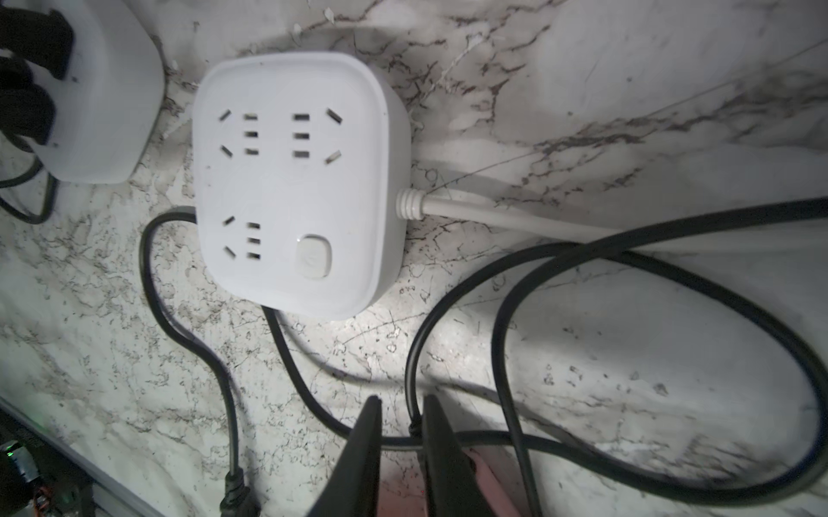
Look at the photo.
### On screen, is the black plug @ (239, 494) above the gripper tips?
no

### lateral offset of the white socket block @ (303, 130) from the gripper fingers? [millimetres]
40 millimetres left

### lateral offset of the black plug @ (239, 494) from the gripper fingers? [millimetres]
105 millimetres left

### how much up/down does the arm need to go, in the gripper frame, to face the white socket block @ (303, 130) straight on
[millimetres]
77 millimetres up

